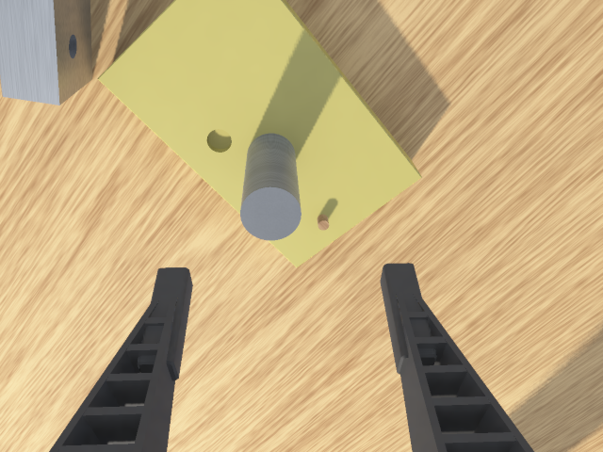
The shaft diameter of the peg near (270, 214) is 1 inch.
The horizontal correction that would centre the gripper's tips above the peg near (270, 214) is 1 inch.
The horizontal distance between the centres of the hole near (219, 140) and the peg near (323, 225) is 3 inches.
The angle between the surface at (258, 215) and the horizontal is 0°.
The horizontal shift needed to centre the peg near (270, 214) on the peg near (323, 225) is 2 inches.
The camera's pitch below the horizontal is 60°.
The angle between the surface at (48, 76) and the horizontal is 0°.
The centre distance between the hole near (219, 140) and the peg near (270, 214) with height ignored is 1 inch.
